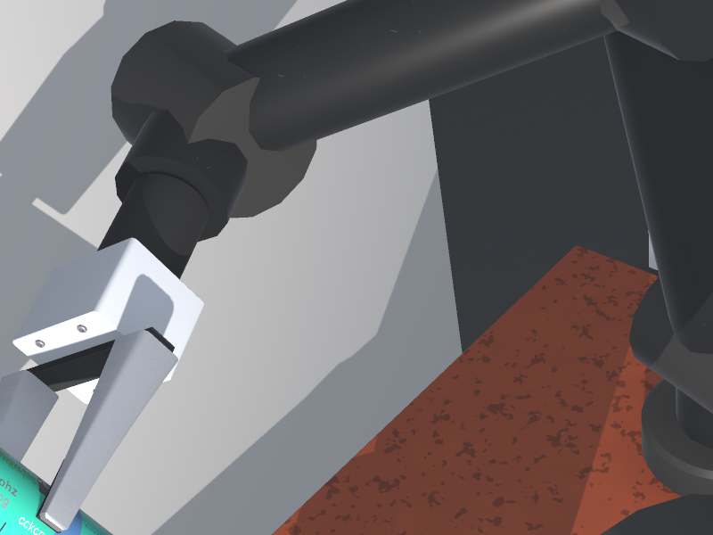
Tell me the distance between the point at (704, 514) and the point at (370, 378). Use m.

About 0.919 m.

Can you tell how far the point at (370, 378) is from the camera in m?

1.291 m or so.

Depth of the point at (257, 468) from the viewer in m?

About 1.202 m.

